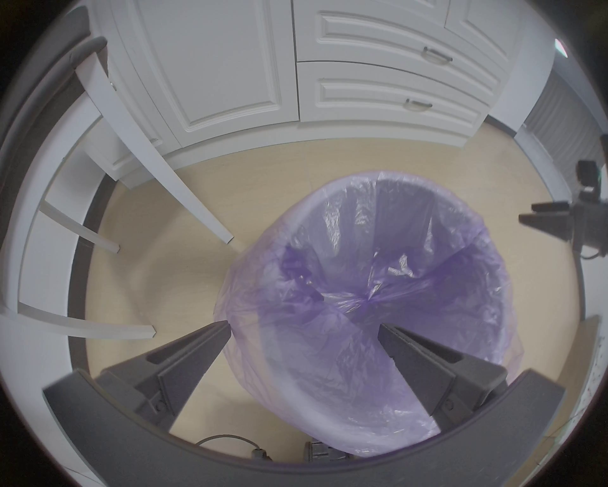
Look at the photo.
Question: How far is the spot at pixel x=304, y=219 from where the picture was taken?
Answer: 5.0 inches

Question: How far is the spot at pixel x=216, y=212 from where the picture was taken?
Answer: 16.6 inches

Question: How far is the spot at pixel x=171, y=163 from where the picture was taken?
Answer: 18.7 inches

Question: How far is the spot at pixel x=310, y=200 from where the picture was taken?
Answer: 5.1 inches

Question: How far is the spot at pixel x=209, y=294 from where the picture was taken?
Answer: 13.3 inches

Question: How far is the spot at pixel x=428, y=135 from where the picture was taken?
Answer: 19.2 inches

